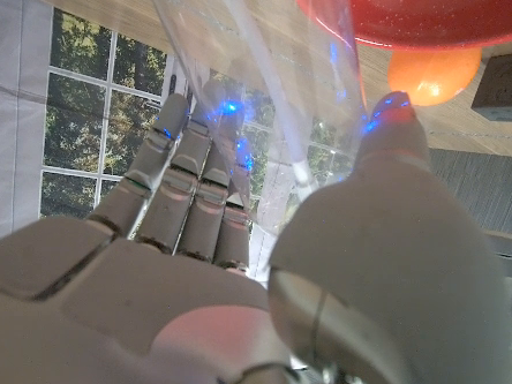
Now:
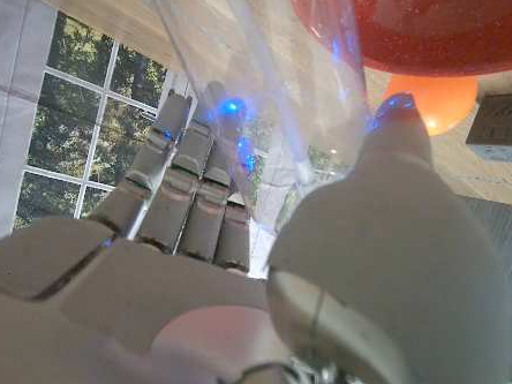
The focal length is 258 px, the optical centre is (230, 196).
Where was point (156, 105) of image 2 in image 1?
[159, 92]
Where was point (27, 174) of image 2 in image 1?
[45, 174]
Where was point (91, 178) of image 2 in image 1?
[105, 171]
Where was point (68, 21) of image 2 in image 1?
[65, 17]
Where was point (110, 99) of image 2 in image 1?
[114, 92]
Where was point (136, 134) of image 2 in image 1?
[143, 124]
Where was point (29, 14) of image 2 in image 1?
[26, 14]
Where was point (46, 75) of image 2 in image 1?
[51, 75]
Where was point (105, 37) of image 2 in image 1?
[103, 29]
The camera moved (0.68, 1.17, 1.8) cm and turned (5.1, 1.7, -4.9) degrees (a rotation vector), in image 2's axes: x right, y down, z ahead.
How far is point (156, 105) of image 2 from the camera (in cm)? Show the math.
In image 1: (159, 92)
Lens distortion: small, but non-square pixels can throw off triangulation
Depth by eye ≈ 62.0 cm
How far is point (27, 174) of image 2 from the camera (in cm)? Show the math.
In image 1: (45, 174)
Lens distortion: small
Corrected for the turn = (45, 174) rotated by (-5.1, -1.7, 4.9) degrees = (36, 180)
Shift in x = 36 - 27 = 9 px, too small to triangulate
Depth by eye ≈ 54.9 cm
